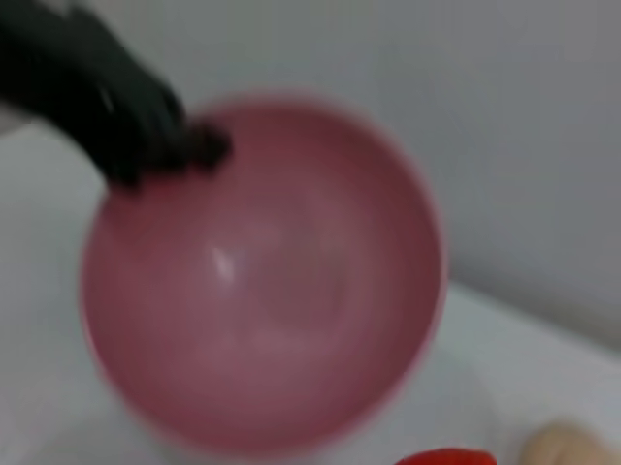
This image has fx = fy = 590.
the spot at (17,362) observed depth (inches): 15.9
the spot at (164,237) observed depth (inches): 12.6
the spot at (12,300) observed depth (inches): 17.7
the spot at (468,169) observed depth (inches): 16.5
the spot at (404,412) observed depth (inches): 15.1
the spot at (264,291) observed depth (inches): 13.0
